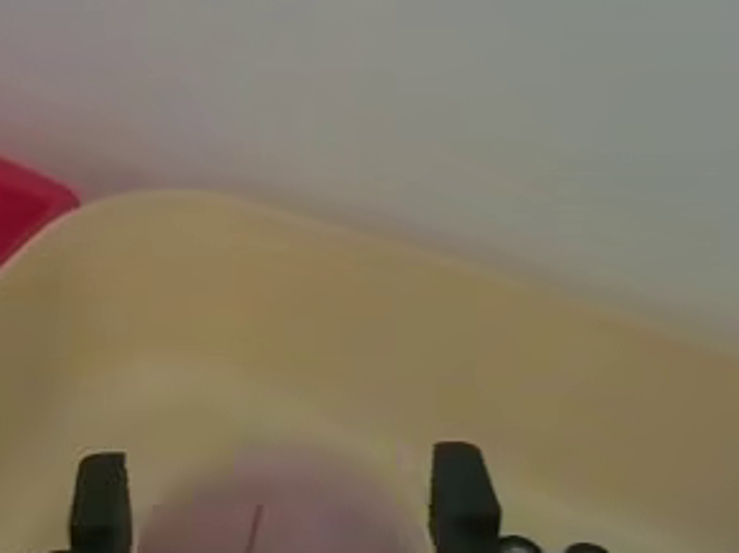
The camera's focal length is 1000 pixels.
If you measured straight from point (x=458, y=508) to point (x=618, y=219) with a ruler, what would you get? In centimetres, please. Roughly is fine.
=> The real-world distance between point (x=458, y=508) and point (x=618, y=219) is approximately 20 cm.
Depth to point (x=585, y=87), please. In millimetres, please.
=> The camera sees point (x=585, y=87) at a depth of 318 mm.
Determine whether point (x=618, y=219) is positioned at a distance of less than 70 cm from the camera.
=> Yep.
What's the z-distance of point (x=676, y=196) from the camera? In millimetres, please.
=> From where the picture was taken, point (x=676, y=196) is about 328 mm away.
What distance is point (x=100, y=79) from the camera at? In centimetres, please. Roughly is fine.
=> The camera is separated from point (x=100, y=79) by 38 cm.
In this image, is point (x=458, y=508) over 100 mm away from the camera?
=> Yep.
